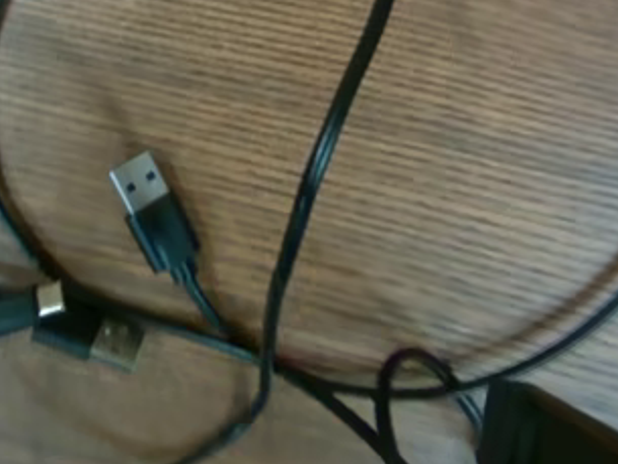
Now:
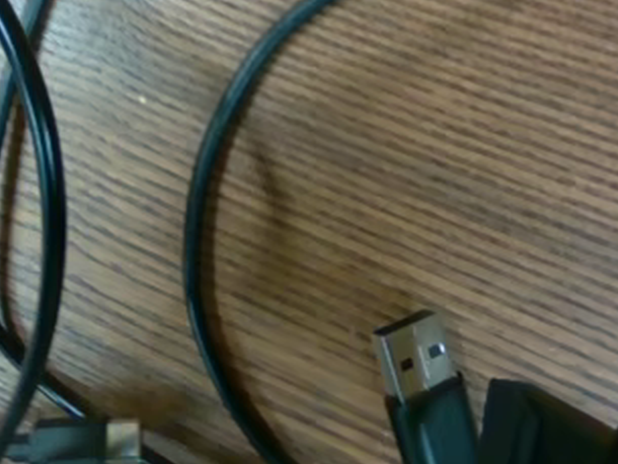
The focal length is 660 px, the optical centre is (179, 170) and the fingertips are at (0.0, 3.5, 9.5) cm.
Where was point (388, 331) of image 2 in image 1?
[115, 168]
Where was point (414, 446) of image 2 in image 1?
[149, 244]
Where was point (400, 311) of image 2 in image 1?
[129, 156]
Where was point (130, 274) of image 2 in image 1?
out of view
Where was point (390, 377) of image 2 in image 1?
[122, 199]
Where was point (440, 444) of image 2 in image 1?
[167, 240]
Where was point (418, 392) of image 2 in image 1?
[143, 206]
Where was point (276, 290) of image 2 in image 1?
[45, 160]
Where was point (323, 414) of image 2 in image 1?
[94, 242]
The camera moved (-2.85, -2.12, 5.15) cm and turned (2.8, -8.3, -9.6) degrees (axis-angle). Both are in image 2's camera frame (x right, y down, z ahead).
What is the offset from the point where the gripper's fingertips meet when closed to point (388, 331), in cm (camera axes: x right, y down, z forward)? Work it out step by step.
In image 1: (115, 168)
Lens distortion: small
Without the rotation = (115, 168) rotated by (-2.8, 8.3, 9.6) degrees = (209, 198)
Shift in x = 209 - 388 = -179 px
Pixels from centre = 209 - 179 = 30 px
Depth = (focal length * move right - pixels from centre * move ahead) / shift = (660 * (-2.85) - 30 * 5.15) / (-179) = (-1881 - 154.5) / (-179) = -2035.5 / (-179) = 11.4 cm
Right of the camera = (x - centre x) * depth / focal length = (388 - 179) * 11.4 / 660 = 3.6 cm
Down from the camera = (y - centre y) * depth / focal length = (331 - 170) * 11.4 / 660 = 2.8 cm
Offset = (right, down, depth) - fingertips = (3.6, 2.8, 11.4) - (0.0, 3.5, 9.5) = (3.6, -0.7, 1.9) cm
Between the fingers? no
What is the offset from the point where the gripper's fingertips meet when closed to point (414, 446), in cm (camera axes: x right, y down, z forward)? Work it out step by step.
In image 1: (149, 244)
Lens distortion: small
Without the rotation = (149, 244) rotated by (-2.8, 8.3, 9.6) degrees = (230, 279)
Shift in x = 230 - 414 = -184 px
Pixels from centre = 230 - 179 = 51 px
Depth = (focal length * move right - pixels from centre * move ahead) / shift = (660 * (-2.85) - 51 * 5.15) / (-184) = (-1881 - 262.65) / (-184) = -2143.65 / (-184) = 11.7 cm
Right of the camera = (x - centre x) * depth / focal length = (414 - 179) * 11.7 / 660 = 4.2 cm
Down from the camera = (y - centre y) * depth / focal length = (446 - 170) * 11.7 / 660 = 4.9 cm
Offset = (right, down, depth) - fingertips = (4.2, 4.9, 11.7) - (0.0, 3.5, 9.5) = (4.2, 1.4, 2.2) cm
Between the fingers? no
